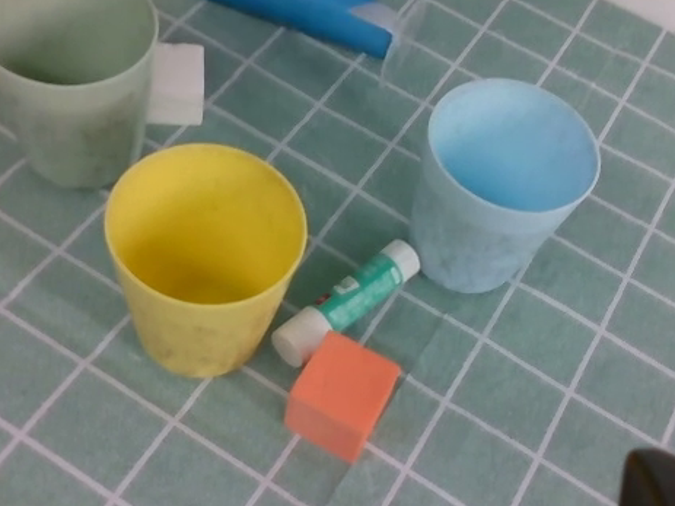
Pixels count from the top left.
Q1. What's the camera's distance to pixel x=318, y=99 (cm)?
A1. Looks like 51.1 cm.

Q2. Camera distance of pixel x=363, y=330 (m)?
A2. 0.430 m.

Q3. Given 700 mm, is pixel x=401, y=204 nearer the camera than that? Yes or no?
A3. Yes

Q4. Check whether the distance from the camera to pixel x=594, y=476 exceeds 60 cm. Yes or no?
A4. No

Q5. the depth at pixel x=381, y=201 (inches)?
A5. 18.8 in or so.

